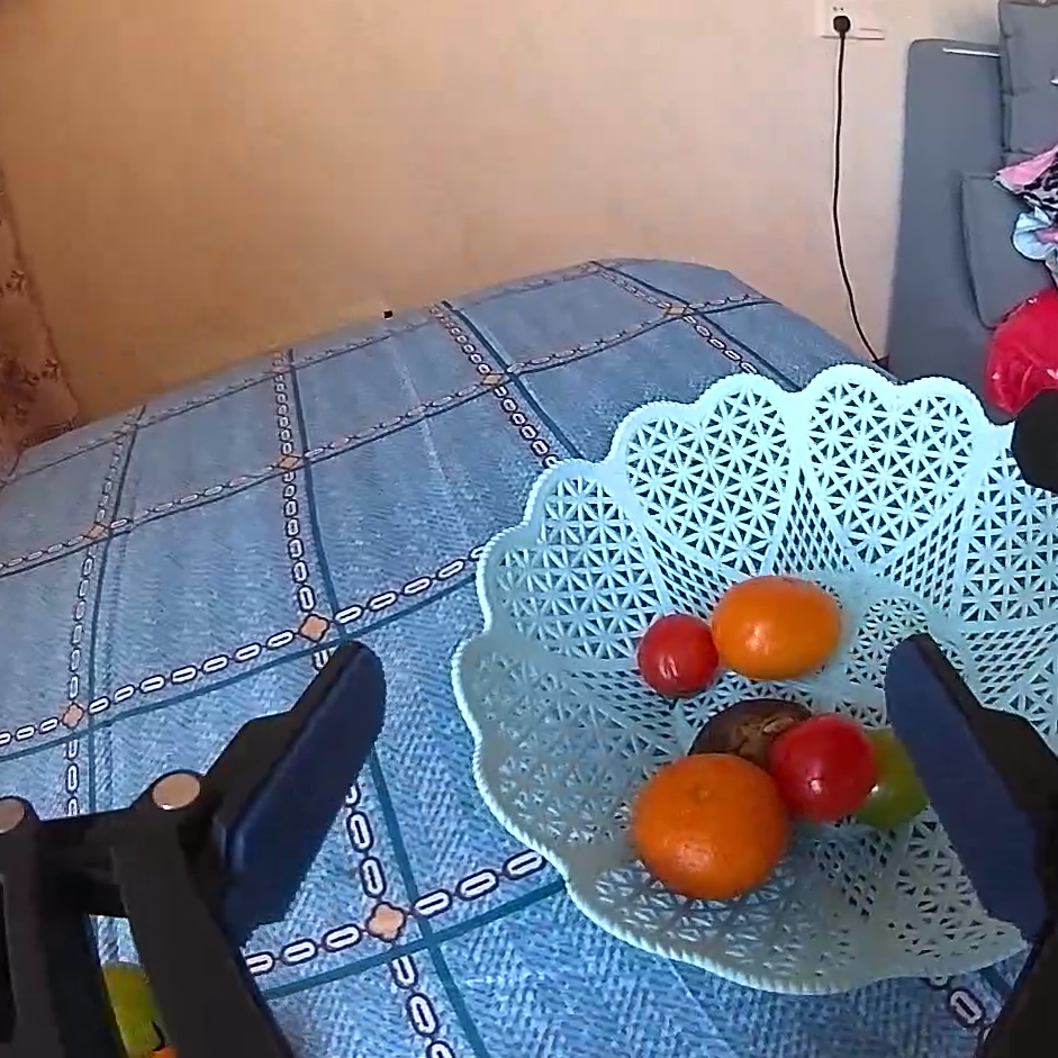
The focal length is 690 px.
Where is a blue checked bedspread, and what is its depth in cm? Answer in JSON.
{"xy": [64, 627], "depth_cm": 24.6}
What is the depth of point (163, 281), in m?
0.894
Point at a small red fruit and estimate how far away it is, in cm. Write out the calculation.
Position in the image: (676, 658)
Endpoints: (677, 614), (677, 696)
Apparent size = 696 - 614 = 82 px
Real size ~ 2.7 cm
Depth = focal length * real size / apparent size = 690 * 2.7 / 82 = 22.7 cm
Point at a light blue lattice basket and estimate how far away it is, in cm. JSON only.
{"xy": [882, 490], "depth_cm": 25.9}
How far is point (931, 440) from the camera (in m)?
0.250
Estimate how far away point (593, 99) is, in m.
1.061
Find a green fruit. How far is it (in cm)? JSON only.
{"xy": [895, 801], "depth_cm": 16.2}
